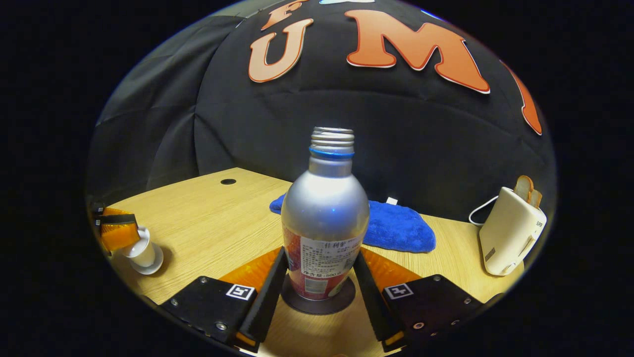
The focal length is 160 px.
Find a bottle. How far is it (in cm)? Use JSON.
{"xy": [324, 205], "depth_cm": 8.7}
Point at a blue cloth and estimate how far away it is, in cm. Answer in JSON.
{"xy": [399, 232], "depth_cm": 26.8}
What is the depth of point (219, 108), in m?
0.497
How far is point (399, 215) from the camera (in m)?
0.317
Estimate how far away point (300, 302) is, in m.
0.135
